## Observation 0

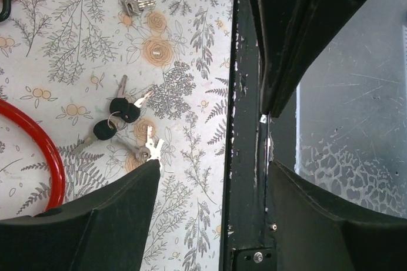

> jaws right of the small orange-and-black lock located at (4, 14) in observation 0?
Yes
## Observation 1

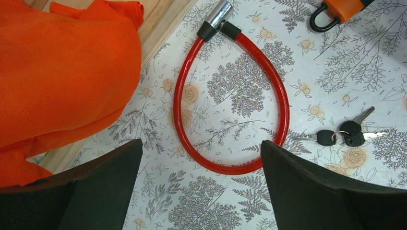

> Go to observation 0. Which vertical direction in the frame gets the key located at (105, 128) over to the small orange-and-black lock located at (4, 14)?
up
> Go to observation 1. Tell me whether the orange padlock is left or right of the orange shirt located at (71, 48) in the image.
right
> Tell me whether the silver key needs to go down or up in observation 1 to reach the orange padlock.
up
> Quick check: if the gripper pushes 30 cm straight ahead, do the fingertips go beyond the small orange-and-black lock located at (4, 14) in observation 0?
Yes
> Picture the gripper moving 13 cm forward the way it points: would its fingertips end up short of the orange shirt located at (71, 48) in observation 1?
No
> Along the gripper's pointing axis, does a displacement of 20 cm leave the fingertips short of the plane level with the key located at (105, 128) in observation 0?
No
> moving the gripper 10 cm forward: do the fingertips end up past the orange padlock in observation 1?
No
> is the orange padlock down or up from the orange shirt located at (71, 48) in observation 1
up
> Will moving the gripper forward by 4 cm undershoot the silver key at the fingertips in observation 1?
Yes
